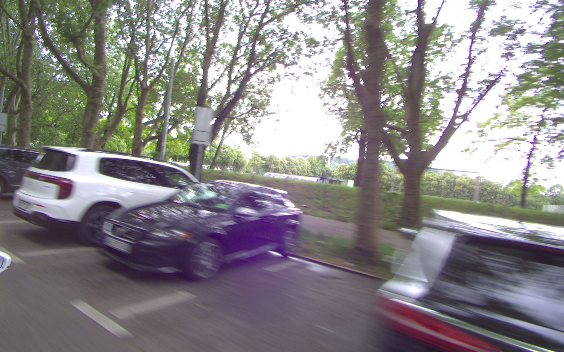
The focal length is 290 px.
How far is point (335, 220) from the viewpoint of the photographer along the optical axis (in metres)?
12.8

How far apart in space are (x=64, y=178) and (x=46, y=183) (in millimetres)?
269

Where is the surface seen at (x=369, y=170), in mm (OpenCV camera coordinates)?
(1930, -289, 6503)

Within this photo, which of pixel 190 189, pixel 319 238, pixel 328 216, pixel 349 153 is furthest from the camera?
pixel 349 153

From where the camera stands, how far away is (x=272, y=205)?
19.4ft

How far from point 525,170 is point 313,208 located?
16993 millimetres

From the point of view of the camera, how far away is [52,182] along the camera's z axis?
4.67m

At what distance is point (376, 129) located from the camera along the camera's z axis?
6.45 metres

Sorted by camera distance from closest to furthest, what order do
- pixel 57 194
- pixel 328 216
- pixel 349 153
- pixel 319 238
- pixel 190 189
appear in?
pixel 57 194 < pixel 190 189 < pixel 319 238 < pixel 328 216 < pixel 349 153

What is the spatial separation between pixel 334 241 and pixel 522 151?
2128 cm

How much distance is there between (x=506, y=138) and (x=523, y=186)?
3751 millimetres

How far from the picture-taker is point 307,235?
830 centimetres

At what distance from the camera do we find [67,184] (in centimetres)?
471

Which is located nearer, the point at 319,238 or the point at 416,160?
the point at 319,238

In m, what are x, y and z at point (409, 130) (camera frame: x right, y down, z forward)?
(5.55, -2.24, 12.77)

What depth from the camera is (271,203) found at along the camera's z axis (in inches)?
234

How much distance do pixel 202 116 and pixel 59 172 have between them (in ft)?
18.2

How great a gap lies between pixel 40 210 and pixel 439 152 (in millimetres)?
12677

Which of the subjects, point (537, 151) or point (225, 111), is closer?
point (225, 111)

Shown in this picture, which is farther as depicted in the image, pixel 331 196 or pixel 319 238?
pixel 331 196

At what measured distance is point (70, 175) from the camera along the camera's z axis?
482 cm

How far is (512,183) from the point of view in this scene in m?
24.6

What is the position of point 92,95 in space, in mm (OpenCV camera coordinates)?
(-8901, -3992, 13551)
